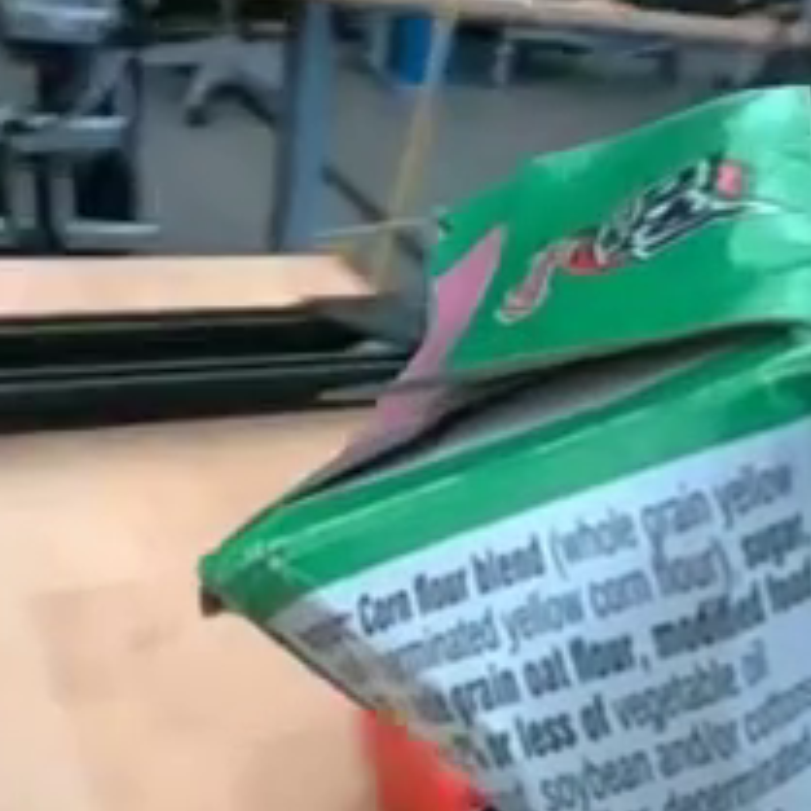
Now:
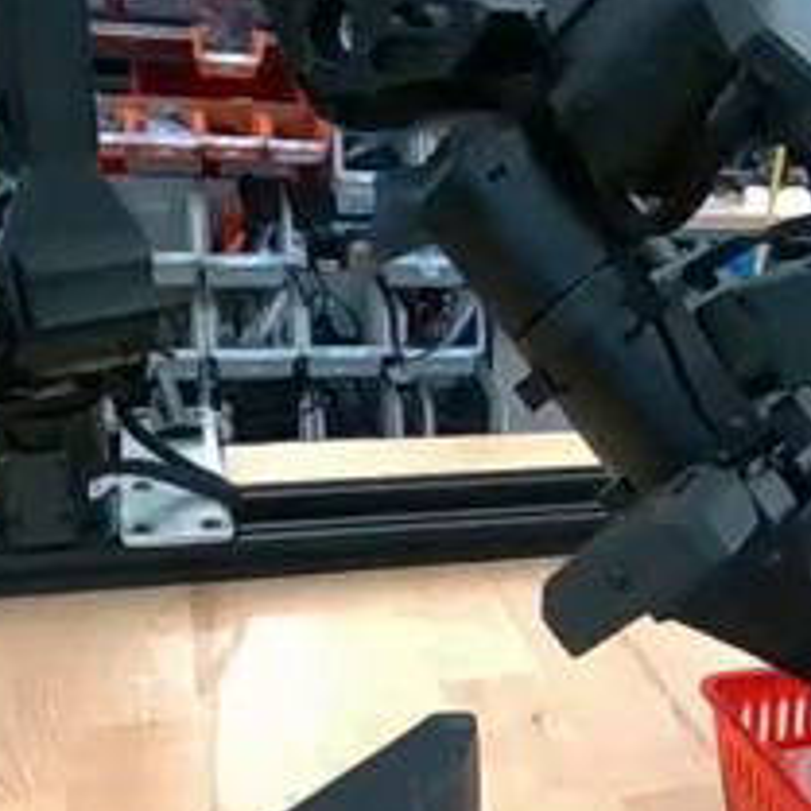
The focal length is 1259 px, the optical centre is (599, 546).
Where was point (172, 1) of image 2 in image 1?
out of view
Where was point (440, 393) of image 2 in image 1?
[78, 169]
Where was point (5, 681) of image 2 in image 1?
out of view
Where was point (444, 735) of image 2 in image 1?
on the gripper
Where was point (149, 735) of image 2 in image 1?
out of view
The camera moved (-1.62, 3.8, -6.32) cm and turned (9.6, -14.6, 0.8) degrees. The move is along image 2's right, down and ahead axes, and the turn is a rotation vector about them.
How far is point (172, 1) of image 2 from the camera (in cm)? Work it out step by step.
Same point in image 1: out of view, so can't triangulate
Depth by eye ≈ 195.9 cm
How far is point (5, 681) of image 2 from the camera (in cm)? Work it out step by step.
Same point in image 1: out of view, so can't triangulate
Depth by eye ≈ 49.5 cm
